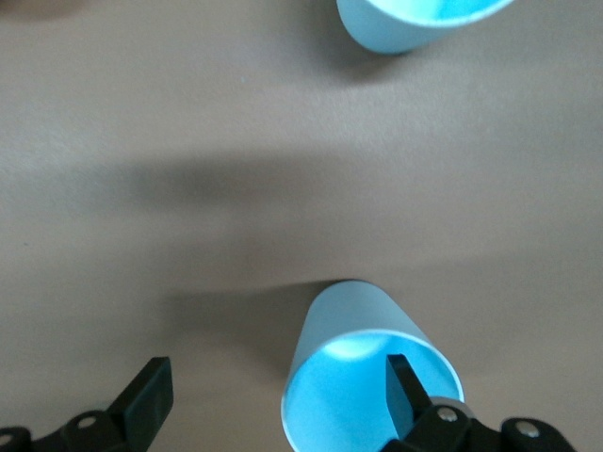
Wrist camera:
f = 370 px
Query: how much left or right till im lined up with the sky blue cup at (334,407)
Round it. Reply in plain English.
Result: 1 inch to the right, roughly.
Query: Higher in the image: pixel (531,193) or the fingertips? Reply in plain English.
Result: Pixel (531,193) is higher in the image.
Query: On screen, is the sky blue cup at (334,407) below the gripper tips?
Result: Yes.
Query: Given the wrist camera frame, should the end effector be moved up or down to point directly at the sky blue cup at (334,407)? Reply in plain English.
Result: Direction: down.
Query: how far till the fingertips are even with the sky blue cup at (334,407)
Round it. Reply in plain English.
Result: The sky blue cup at (334,407) is 1 inch ahead.
